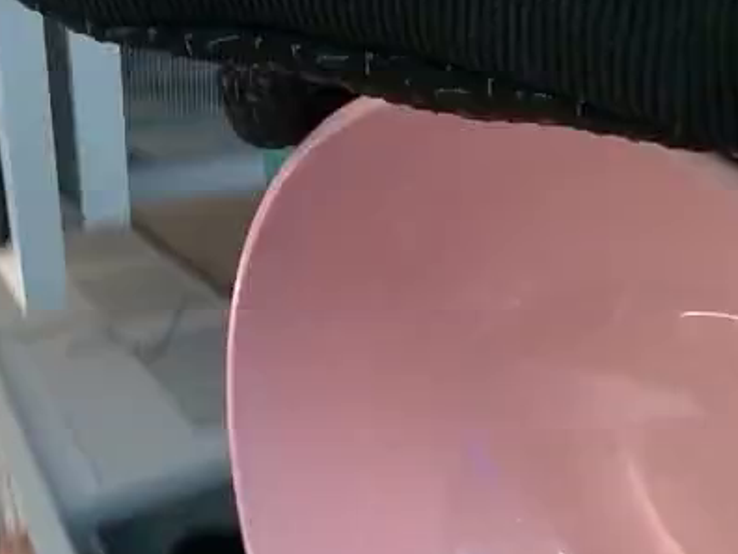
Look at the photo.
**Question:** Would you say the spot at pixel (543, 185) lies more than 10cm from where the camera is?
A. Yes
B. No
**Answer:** A

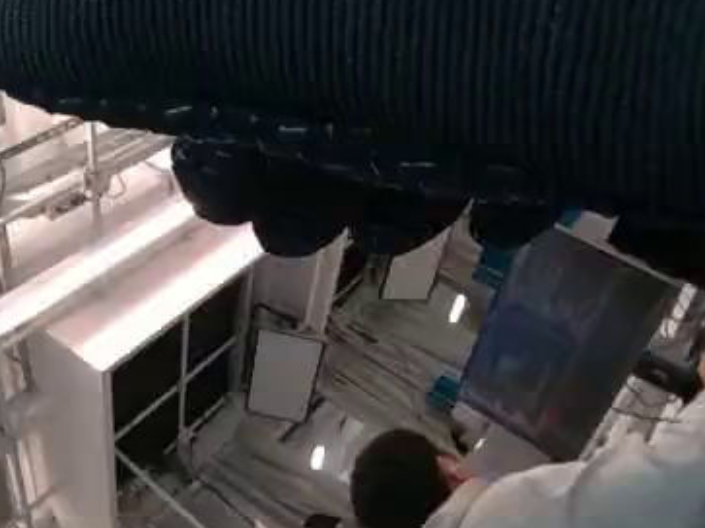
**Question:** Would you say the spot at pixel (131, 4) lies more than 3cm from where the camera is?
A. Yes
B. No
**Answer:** A

